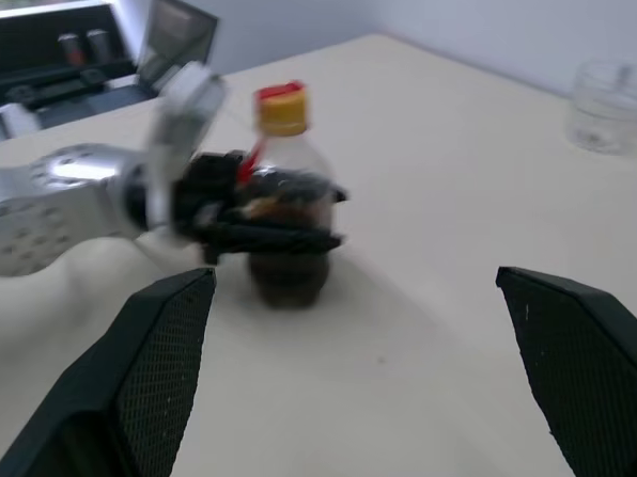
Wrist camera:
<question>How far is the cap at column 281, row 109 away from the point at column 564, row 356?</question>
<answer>22 cm.</answer>
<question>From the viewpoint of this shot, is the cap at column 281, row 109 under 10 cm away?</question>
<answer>Nope.</answer>
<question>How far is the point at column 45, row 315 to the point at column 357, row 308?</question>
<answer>25 cm.</answer>
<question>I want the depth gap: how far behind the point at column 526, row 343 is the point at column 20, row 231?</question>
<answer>17 cm.</answer>
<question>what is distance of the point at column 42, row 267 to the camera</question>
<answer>28 cm.</answer>
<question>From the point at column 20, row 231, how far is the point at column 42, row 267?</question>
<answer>3 cm.</answer>
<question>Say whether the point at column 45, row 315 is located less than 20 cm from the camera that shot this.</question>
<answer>Nope.</answer>
